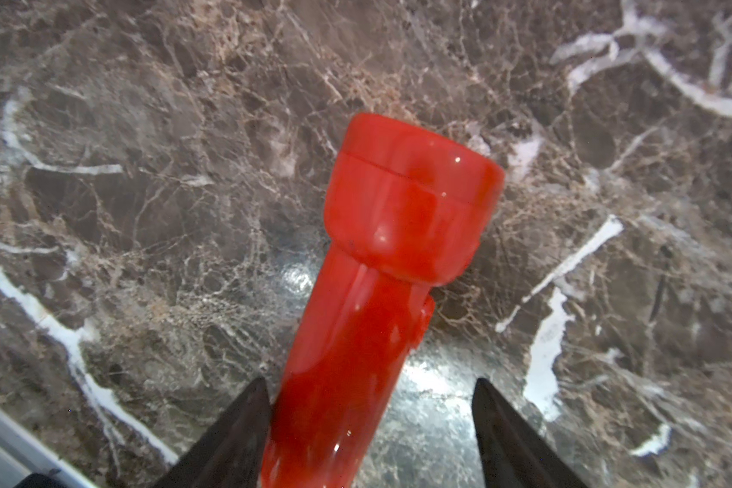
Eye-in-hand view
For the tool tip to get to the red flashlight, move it 1.0 centimetres to the right, 6.5 centimetres up and 0.1 centimetres forward.
